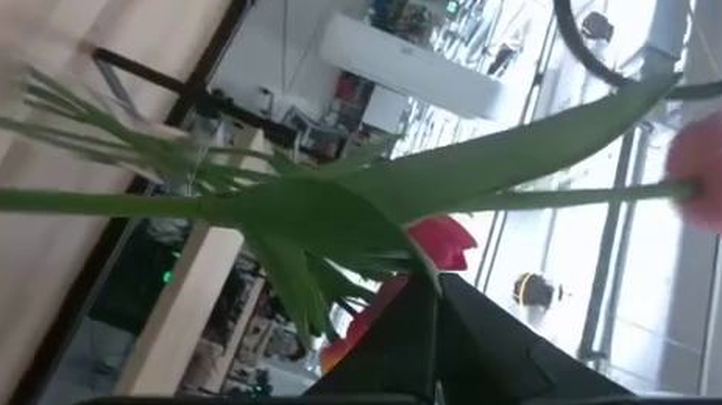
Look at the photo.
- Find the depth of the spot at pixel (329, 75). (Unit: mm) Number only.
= 4985
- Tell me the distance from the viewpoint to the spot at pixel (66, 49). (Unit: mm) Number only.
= 391
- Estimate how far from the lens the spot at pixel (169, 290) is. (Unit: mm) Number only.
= 389
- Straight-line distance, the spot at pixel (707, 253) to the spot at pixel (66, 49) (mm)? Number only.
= 3510
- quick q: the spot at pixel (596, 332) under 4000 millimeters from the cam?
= Yes
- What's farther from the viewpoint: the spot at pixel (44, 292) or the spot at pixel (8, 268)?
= spot at pixel (44, 292)
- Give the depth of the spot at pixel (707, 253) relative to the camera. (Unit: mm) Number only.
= 2970
